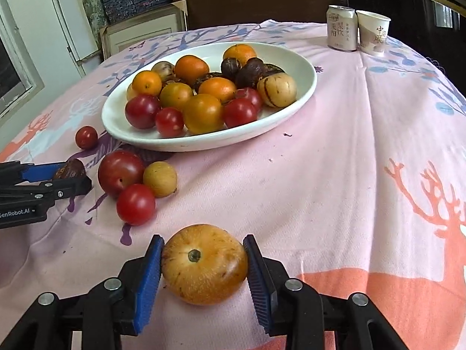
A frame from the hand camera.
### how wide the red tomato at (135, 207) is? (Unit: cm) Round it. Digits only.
3

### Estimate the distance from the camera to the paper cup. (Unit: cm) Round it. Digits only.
27

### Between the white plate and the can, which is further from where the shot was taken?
can

